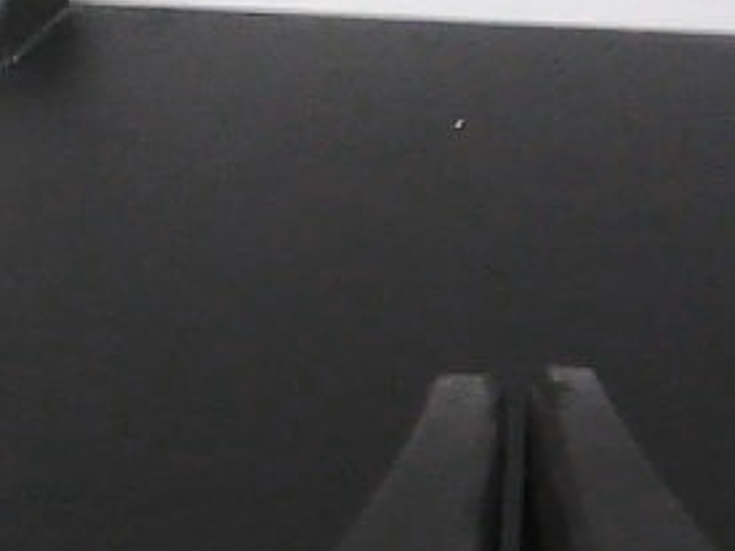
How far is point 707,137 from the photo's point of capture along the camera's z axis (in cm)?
69.7

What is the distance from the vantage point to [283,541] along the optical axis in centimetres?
49.5

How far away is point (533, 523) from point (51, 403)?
1.586ft

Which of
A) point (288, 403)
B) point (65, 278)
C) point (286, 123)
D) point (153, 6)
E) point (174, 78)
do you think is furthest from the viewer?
point (153, 6)

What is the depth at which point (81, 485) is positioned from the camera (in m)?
0.526

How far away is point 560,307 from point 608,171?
0.387 ft

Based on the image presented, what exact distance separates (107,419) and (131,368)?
0.098ft

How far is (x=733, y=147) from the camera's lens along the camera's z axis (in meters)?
0.688

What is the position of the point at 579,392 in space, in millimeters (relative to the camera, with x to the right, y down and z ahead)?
(19, 10, 116)

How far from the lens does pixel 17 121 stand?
2.467ft

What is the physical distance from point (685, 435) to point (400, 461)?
0.436 meters

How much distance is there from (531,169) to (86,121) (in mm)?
251

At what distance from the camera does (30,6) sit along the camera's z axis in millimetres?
838

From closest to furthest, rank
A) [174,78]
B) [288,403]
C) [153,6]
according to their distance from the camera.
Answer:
1. [288,403]
2. [174,78]
3. [153,6]

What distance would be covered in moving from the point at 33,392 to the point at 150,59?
29.4cm

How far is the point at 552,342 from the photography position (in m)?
0.572

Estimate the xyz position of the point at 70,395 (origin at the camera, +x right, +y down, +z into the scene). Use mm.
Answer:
(-120, 48, 569)

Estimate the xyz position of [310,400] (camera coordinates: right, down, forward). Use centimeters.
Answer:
(-2.3, 5.1, 55.5)

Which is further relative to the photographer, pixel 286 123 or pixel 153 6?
pixel 153 6

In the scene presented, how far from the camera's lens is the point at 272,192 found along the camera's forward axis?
681 millimetres

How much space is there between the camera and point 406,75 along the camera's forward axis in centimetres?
77.1

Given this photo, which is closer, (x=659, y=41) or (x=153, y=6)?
(x=659, y=41)
